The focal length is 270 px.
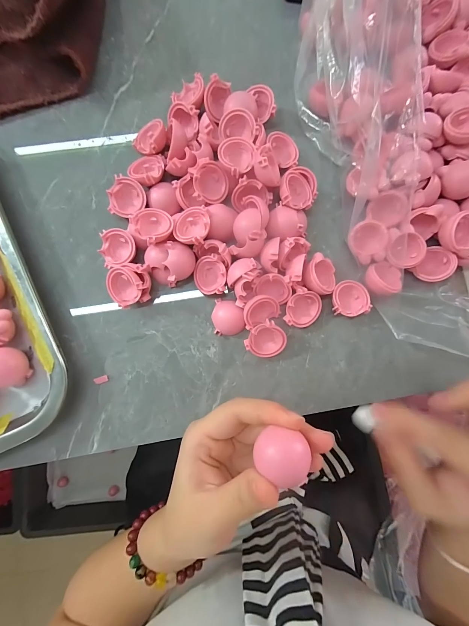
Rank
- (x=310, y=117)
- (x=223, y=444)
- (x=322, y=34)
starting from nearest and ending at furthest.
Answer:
(x=223, y=444) < (x=322, y=34) < (x=310, y=117)

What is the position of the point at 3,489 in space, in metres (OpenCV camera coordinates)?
(-0.757, 0.576, 0.883)

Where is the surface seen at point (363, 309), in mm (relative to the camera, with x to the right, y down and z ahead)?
(103, -3, 216)

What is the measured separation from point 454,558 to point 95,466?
3.587 feet

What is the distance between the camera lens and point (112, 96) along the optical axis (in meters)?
0.236

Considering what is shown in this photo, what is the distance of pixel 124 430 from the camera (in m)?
0.215

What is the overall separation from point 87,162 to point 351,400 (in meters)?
0.300

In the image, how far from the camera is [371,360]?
0.227 m

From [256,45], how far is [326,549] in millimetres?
523

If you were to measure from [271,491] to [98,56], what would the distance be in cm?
35.6

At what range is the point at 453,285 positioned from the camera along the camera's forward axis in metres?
0.241

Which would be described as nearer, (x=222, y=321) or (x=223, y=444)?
(x=223, y=444)

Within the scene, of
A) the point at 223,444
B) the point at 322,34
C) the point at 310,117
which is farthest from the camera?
the point at 310,117

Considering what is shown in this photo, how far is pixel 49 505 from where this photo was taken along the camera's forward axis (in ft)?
2.808

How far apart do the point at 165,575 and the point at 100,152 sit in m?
0.341

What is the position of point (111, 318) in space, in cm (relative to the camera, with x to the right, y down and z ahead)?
(-10.1, 0.4, 22.1)

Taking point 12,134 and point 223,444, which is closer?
point 223,444

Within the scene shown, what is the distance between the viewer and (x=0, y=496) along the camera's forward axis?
0.889 m

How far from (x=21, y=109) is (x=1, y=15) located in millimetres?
56

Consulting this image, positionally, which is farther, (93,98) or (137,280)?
(93,98)

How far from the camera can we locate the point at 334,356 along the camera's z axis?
0.226 meters

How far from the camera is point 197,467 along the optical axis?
166mm

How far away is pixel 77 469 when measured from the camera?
941 mm
